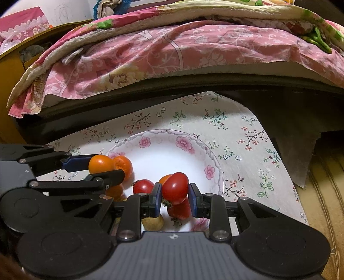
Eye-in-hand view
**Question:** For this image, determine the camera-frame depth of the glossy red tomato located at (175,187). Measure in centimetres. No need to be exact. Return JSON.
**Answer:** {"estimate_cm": 14}

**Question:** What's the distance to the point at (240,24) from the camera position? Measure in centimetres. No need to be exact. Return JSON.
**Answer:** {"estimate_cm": 25}

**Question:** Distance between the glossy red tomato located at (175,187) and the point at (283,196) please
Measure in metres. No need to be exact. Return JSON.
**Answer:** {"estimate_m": 0.15}

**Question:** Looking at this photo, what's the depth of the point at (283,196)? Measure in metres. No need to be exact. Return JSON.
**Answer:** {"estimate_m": 0.18}

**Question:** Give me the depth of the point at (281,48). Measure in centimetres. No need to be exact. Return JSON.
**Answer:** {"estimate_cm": 21}

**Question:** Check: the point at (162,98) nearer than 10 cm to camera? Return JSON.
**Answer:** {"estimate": false}

